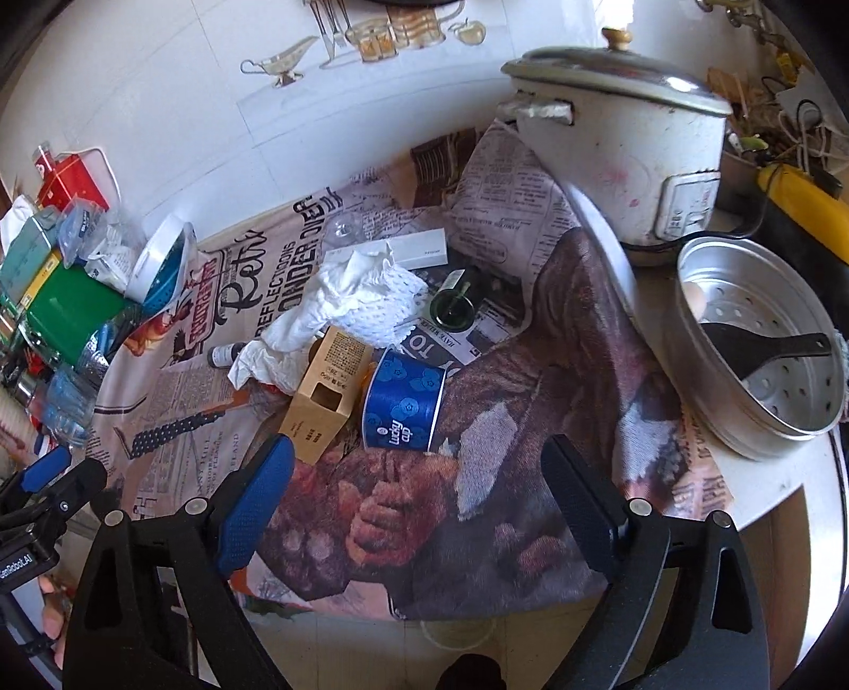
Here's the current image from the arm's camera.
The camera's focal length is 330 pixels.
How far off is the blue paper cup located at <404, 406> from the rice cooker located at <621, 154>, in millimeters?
Close to 261 mm.
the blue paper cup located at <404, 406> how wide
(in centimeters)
I'd estimate 4.6 cm.
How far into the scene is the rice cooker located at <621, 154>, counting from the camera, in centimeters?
Approximately 19.0 cm.
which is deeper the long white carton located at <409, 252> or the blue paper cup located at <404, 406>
the long white carton
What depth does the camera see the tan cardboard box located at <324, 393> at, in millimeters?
Depth: 215 mm.
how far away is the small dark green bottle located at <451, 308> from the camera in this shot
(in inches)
It's roughly 10.6 in from the lens.
